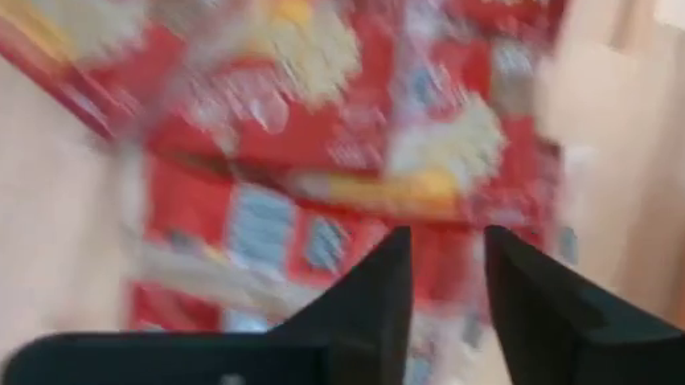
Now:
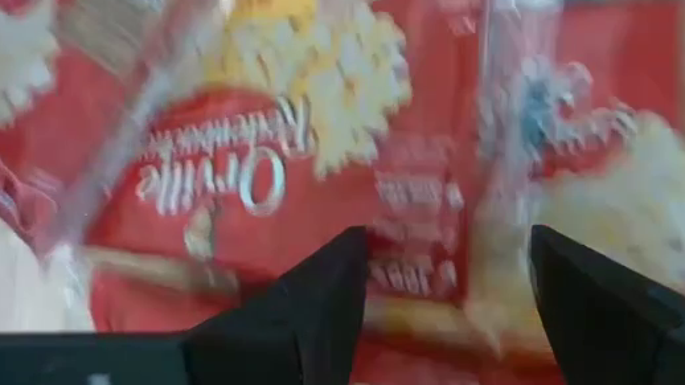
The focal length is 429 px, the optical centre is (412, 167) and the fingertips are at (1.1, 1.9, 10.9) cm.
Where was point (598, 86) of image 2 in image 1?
[452, 78]
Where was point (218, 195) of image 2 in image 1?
[245, 120]
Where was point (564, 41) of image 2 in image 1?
[437, 53]
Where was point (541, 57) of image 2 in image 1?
[427, 59]
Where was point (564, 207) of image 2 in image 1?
[432, 135]
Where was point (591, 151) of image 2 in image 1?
[447, 109]
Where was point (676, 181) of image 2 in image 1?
[490, 132]
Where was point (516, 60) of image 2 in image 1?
[415, 58]
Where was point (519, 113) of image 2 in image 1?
[414, 85]
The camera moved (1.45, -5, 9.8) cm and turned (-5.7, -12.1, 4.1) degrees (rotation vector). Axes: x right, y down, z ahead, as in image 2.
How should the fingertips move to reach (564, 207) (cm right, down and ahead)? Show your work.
Match in image 1: (432, 135)
Lens distortion: small
With the camera's turn undone = (432, 135) rotated by (5.7, 12.1, -4.1) degrees = (522, 85)
Shift in y = 85 - 207 = -122 px
Pixels from centre = 85 - 167 = -82 px
Depth = (focal length * move down - pixels from centre * move ahead) / shift = (429 * (-5) - (-82) * 9.8) / (-122) = (-2145 - (-803.6)) / (-122) = -1341.4 / (-122) = 11.0 cm
Right of the camera = (x - centre x) * depth / focal length = (564 - 412) * 11.0 / 429 = 3.9 cm
Down from the camera = (y - centre y) * depth / focal length = (207 - 167) * 11.0 / 429 = 1.0 cm
Offset = (right, down, depth) - fingertips = (3.9, 1.0, 11.0) - (1.1, 1.9, 10.9) = (2.8, -0.9, 0.1) cm
Would closing now pinch that exact spot? maybe
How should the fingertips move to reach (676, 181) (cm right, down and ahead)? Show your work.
Match in image 1: (490, 132)
Lens distortion: small
With the camera's turn undone = (490, 132) rotated by (5.7, 12.1, -4.1) degrees = (586, 75)
Shift in y = 75 - 181 = -106 px
Pixels from centre = 75 - 167 = -92 px
Depth = (focal length * move down - pixels from centre * move ahead) / shift = (429 * (-5) - (-92) * 9.8) / (-106) = (-2145 - (-901.6)) / (-106) = -1243.4 / (-106) = 11.7 cm
Right of the camera = (x - centre x) * depth / focal length = (676 - 412) * 11.7 / 429 = 7.2 cm
Down from the camera = (y - centre y) * depth / focal length = (181 - 167) * 11.7 / 429 = 0.4 cm
Offset = (right, down, depth) - fingertips = (7.2, 0.4, 11.7) - (1.1, 1.9, 10.9) = (6.1, -1.5, 0.8) cm
Would closing now pinch that exact spot? no
